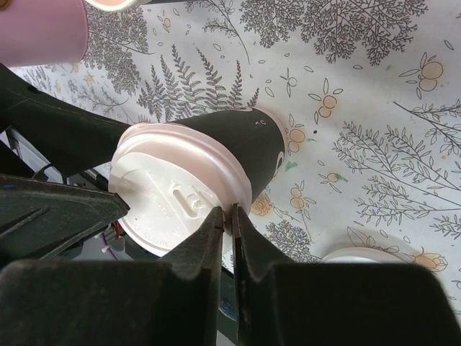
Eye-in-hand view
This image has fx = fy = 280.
> Okay so which is closer to the fingers, the white lid at (351, 255) or the cup at (180, 169)?
The cup is nearer.
